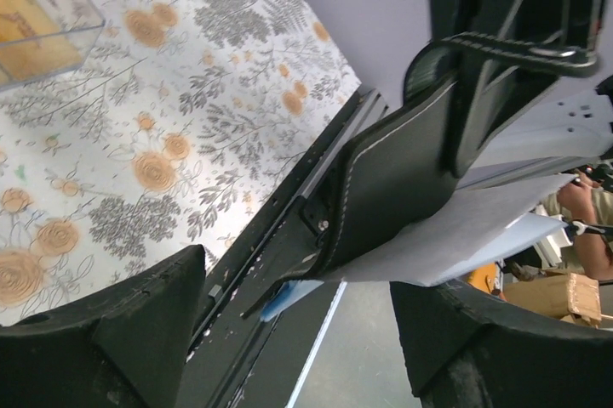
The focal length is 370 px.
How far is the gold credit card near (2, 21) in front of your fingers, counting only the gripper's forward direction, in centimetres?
22.5 cm

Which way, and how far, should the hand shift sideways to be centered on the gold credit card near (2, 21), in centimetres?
left: 24.0 cm

